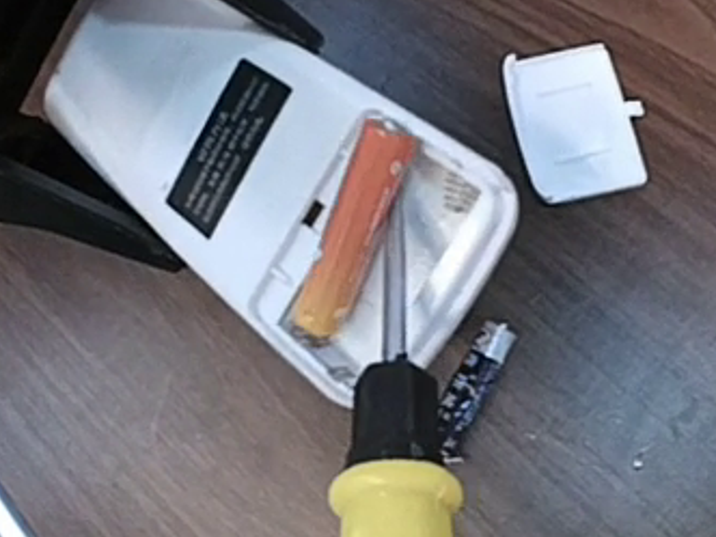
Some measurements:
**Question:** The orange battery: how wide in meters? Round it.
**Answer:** 0.01 m

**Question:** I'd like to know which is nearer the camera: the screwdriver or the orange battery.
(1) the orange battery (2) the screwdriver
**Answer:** 2

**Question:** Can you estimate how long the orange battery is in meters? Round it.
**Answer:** 0.04 m

